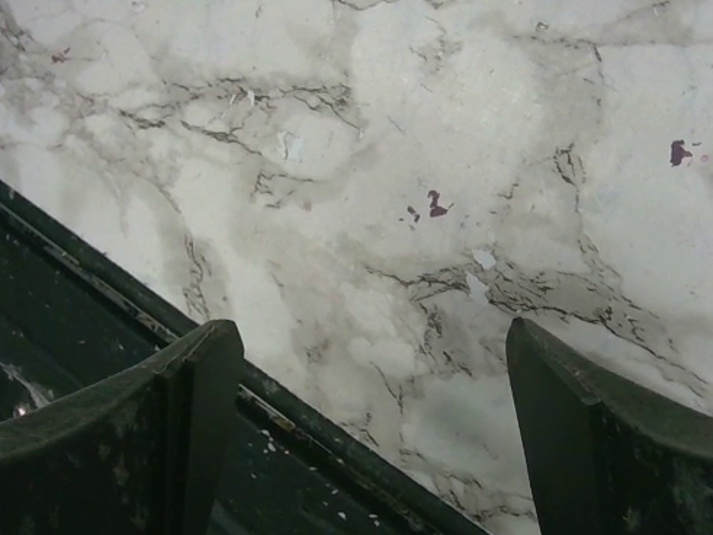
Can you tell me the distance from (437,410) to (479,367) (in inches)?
0.89

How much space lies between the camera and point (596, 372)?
100 millimetres

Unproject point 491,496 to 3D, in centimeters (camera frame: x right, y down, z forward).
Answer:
(4.6, 7.8, 19.2)

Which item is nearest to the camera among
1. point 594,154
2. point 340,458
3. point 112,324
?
point 594,154

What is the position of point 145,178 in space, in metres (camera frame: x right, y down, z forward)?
(-0.097, -0.041, 0.270)

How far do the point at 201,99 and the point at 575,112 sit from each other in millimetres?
159

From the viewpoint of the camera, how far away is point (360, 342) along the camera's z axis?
0.216 metres

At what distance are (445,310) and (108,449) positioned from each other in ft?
0.438

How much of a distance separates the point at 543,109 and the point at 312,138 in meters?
0.089

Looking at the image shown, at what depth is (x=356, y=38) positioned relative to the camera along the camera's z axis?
0.215 metres

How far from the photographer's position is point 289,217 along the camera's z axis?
23.1cm

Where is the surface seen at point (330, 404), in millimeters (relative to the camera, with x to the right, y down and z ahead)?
(-10, 53, 223)

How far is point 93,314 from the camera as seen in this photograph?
291 mm

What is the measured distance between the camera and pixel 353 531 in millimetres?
220

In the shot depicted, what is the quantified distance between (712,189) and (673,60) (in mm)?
41

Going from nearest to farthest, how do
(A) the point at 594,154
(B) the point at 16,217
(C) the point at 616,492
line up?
(C) the point at 616,492 → (A) the point at 594,154 → (B) the point at 16,217

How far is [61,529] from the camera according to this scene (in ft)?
0.239

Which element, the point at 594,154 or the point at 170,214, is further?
the point at 170,214

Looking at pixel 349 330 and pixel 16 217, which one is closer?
pixel 349 330

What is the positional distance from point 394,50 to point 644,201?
103 millimetres

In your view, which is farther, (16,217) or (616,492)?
(16,217)

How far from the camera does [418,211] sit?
0.204m

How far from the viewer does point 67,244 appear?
30.0 centimetres
